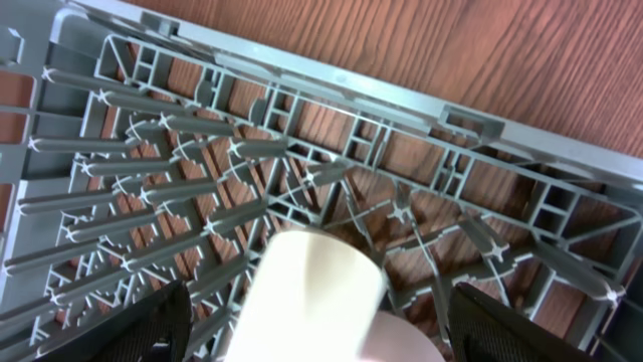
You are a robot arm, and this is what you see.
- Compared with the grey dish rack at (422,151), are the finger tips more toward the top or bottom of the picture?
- Bottom.
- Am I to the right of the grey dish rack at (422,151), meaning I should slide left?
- Nope.
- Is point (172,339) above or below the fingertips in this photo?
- Below.
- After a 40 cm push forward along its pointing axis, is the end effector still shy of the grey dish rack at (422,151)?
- Nope.
